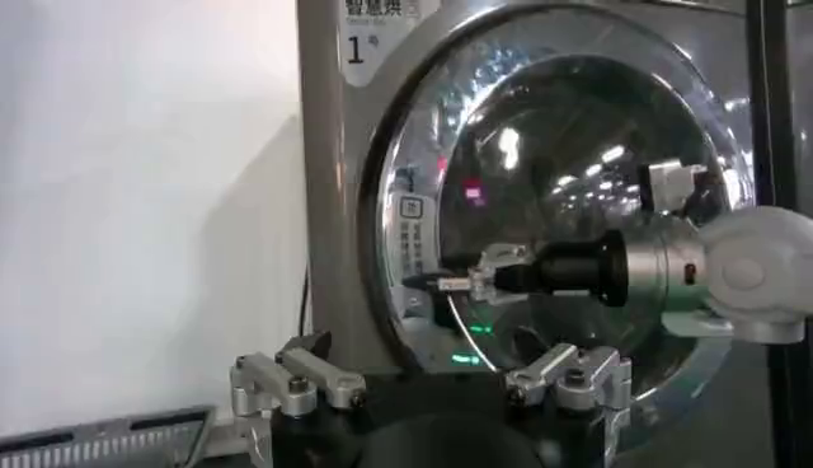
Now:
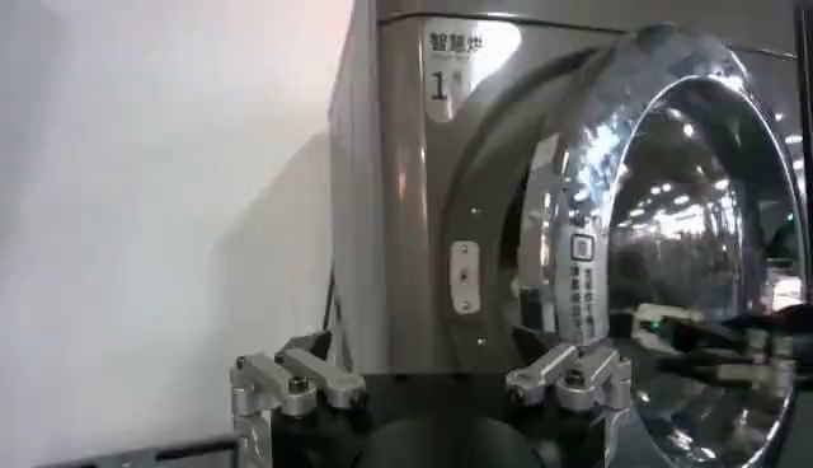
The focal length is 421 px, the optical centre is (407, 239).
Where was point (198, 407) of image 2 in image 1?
[182, 382]
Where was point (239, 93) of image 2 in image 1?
[214, 76]
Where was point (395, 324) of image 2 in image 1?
[319, 286]
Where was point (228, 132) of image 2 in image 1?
[204, 116]
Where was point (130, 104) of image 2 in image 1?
[107, 91]
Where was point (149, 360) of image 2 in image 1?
[133, 337]
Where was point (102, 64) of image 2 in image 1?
[78, 51]
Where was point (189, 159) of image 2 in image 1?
[167, 143]
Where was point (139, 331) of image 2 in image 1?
[123, 309]
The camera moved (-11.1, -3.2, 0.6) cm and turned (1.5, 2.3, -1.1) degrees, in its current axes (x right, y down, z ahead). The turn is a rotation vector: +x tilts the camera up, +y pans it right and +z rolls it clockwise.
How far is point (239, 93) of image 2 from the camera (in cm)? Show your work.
In image 1: (214, 76)
Lens distortion: small
With the camera's turn undone = (214, 76) rotated by (-1.5, -2.3, 1.1) degrees = (198, 82)
Parallax in x = 198 - 239 = -41 px
Pixels from centre = 198 - 407 = -209 px
Depth = (focal length * move right - pixels from centre * move ahead) / parallax = (421 * (-11.1) - (-209) * 0.6) / (-41) = (-4673.1 - (-125.4)) / (-41) = -4547.7 / (-41) = 110.9 cm
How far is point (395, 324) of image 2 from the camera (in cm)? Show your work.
In image 1: (319, 286)
Lens distortion: small
With the camera's turn undone = (319, 286) rotated by (-1.5, -2.3, 1.1) degrees = (300, 296)
Parallax in x = 300 - 395 = -95 px
Pixels from centre = 300 - 407 = -107 px
Depth = (focal length * move right - pixels from centre * move ahead) / parallax = (421 * (-11.1) - (-107) * 0.6) / (-95) = (-4673.1 - (-64.2)) / (-95) = -4608.9 / (-95) = 48.5 cm
